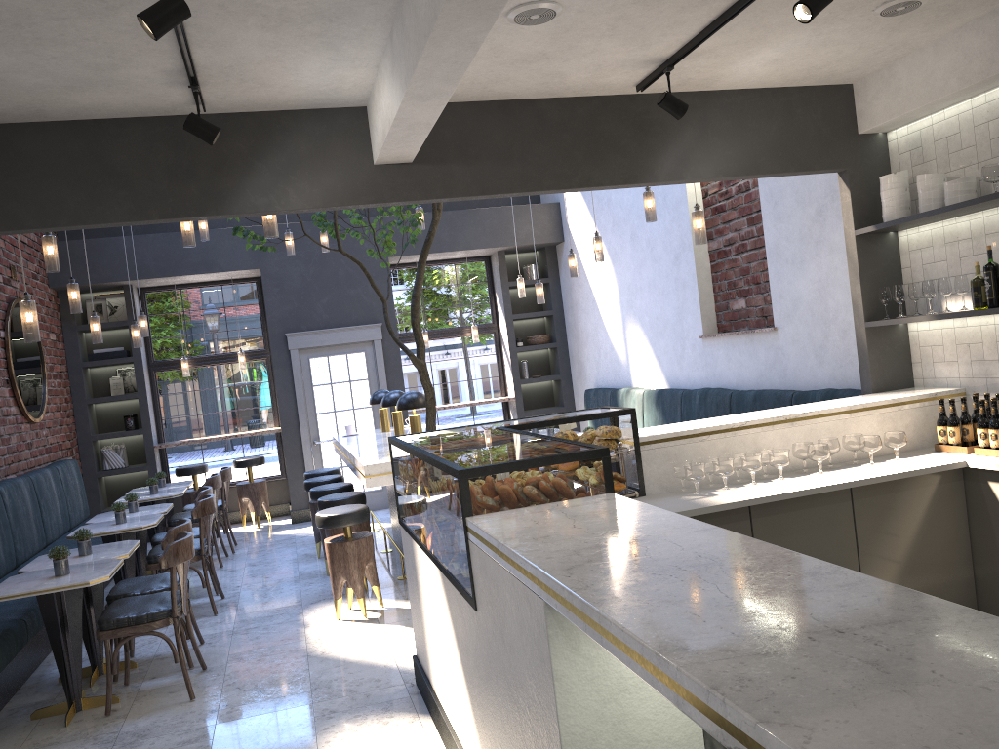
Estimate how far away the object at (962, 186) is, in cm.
458.3
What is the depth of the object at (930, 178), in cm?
476.3
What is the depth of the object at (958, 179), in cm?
458.1
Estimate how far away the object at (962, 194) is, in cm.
458.4
